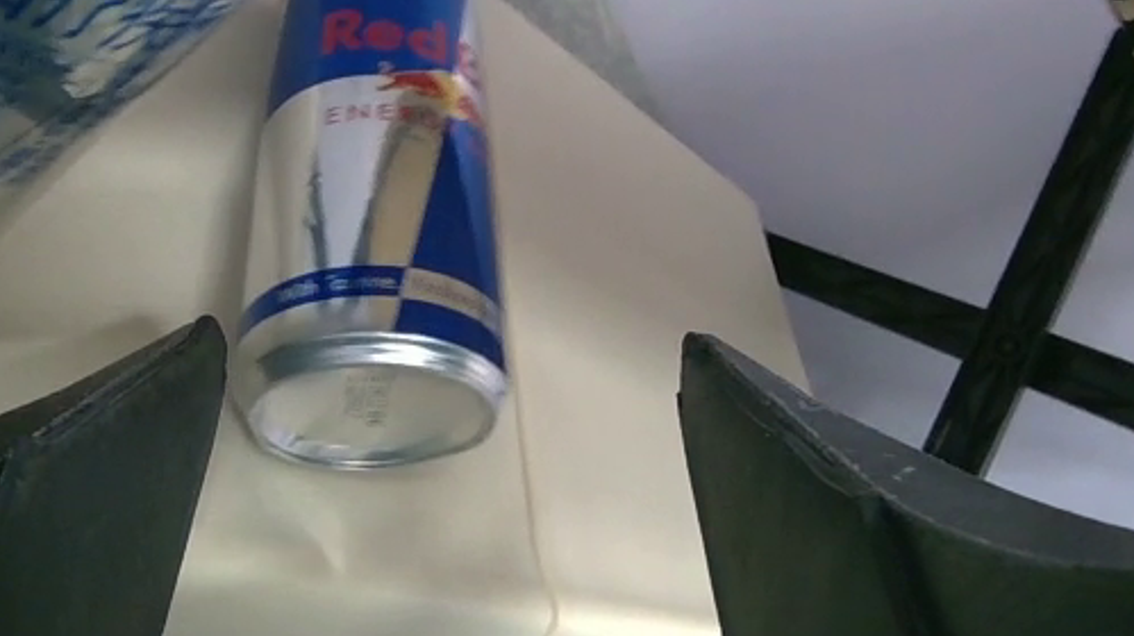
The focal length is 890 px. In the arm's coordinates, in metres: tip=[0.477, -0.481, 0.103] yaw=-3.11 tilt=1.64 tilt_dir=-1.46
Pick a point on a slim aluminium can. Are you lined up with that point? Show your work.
Slim aluminium can: at (373, 360)
Spot straight below the gripper: (401, 373)
Gap right in the image ~ -0.007 m
Gap up in the image ~ -0.001 m
Image right, in the arm's axes = (cos(yaw), sin(yaw)) = (cos(-3.11), sin(-3.11)) = (-1.000, -0.032)
Image up, in the arm's axes = (-sin(yaw), cos(yaw)) = (0.032, -1.000)
Move = gap right * image right + gap up * image up = -0.007 * (-1.000, -0.032) + (-0.001) * (0.032, -1.000) = (0.007, 0.001) m
Target = tip + move = (0.477, -0.481) + (0.007, 0.001) = (0.484, -0.480) m
Distance to move = sqrt(0.007**2 + 0.001**2) = 0.007 m
Lined up (within 0.02 m)? 0.007 < 0.02, so yes
